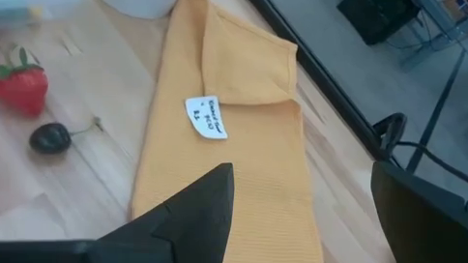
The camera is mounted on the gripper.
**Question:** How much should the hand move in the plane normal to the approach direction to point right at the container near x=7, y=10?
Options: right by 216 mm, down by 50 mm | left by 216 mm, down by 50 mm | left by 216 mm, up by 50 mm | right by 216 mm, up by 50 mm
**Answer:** left by 216 mm, up by 50 mm

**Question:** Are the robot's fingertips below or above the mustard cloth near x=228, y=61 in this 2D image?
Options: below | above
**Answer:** below

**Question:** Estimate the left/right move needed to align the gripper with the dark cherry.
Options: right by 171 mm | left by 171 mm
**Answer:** left by 171 mm

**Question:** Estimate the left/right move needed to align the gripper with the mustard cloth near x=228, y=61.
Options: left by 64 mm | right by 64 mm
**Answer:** left by 64 mm

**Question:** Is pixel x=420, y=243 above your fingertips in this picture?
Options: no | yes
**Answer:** no

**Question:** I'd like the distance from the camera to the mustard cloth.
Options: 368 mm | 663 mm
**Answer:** 368 mm

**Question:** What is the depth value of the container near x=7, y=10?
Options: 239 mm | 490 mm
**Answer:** 239 mm

